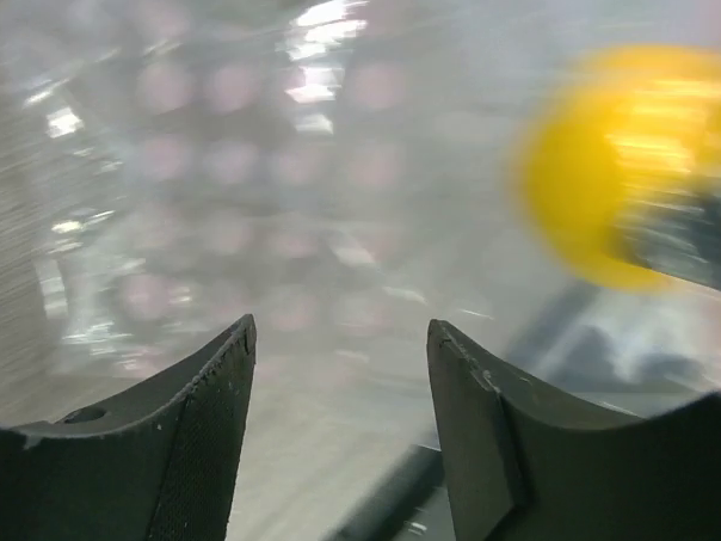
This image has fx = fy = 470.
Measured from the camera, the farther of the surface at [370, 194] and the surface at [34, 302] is the surface at [370, 194].
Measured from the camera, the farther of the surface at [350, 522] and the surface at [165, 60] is the surface at [350, 522].
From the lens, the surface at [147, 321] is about 24.8 centimetres away.
